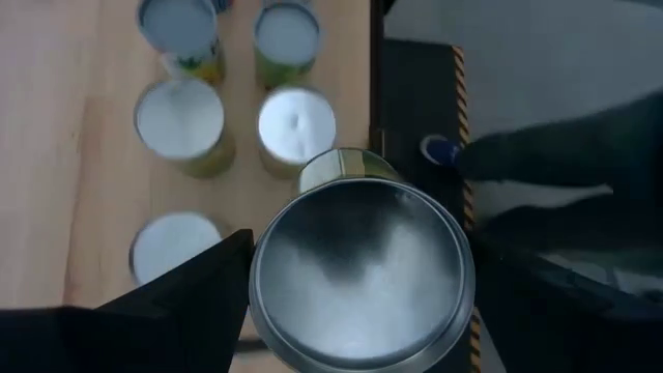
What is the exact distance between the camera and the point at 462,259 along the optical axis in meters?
0.100

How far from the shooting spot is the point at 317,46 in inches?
12.08

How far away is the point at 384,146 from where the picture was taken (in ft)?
1.269

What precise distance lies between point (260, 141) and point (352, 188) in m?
0.191

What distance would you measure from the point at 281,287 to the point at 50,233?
38.6 centimetres

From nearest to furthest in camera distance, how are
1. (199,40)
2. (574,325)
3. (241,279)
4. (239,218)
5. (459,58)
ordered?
(574,325)
(241,279)
(199,40)
(239,218)
(459,58)

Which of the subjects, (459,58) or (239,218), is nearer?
(239,218)

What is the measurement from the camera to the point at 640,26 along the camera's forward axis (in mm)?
1640

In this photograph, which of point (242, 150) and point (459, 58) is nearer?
point (242, 150)

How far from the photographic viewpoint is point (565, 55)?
5.038 feet

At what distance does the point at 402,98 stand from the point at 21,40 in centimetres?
117.4

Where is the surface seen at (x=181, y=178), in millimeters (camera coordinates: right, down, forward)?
(-159, -12, 351)

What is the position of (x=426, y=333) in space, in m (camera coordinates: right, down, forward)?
(0.029, 0.045, 0.106)

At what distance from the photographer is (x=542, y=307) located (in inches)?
2.79

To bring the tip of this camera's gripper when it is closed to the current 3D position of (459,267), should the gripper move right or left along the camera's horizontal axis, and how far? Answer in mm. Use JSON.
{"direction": "right", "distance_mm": 28}

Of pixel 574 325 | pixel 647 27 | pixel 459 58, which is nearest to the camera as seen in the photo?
pixel 574 325

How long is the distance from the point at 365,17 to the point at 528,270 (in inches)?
18.03

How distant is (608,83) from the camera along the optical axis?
1559 mm

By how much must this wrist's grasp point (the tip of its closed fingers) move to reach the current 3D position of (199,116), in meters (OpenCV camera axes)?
(-0.117, -0.078, 0.158)

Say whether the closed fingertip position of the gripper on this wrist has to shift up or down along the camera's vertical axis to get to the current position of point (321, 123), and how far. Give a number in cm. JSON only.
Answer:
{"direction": "up", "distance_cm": 7.5}

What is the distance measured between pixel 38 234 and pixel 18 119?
0.129 meters

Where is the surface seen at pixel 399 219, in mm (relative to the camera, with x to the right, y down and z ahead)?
(20, 9, 102)

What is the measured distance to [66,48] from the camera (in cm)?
38.4

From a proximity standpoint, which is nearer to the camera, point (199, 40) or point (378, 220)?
point (378, 220)

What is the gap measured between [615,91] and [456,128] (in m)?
0.872

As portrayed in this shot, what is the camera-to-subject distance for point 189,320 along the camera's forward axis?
64 millimetres

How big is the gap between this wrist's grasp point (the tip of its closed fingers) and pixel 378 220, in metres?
0.013
